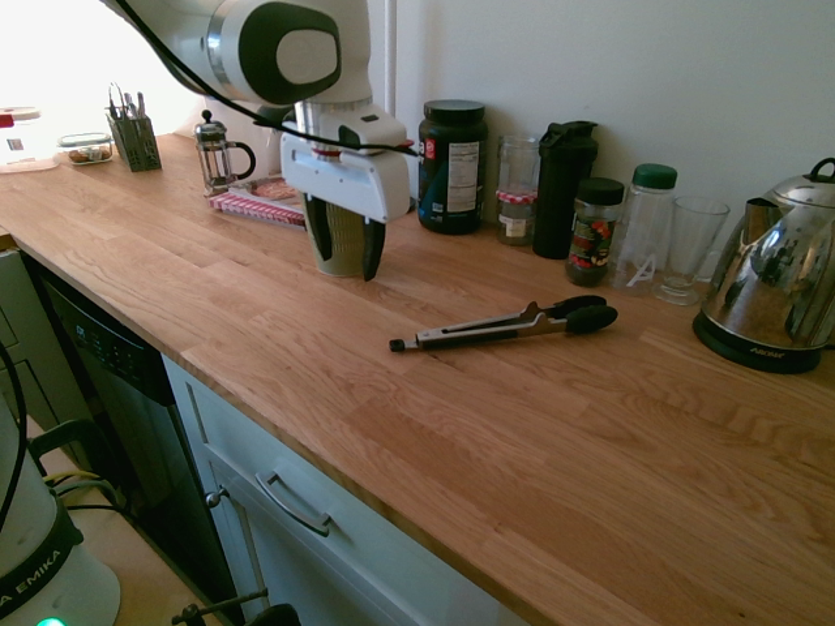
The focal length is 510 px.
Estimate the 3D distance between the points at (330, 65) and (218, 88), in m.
0.12
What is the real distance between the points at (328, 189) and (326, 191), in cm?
0.4
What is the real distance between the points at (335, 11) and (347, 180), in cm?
17.2
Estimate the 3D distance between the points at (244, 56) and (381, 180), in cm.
17.2
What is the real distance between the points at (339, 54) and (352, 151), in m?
0.10
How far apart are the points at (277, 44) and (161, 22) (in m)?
0.13
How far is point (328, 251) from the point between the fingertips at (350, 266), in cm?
4.2
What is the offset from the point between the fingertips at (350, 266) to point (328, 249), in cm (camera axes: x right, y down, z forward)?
-3.2, -2.5, 1.3
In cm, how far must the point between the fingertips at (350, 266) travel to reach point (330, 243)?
4.6
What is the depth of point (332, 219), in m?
0.69
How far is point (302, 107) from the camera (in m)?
0.56
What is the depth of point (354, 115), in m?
0.55
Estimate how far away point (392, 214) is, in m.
0.57
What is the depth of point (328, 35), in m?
0.48
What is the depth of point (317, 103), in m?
0.55
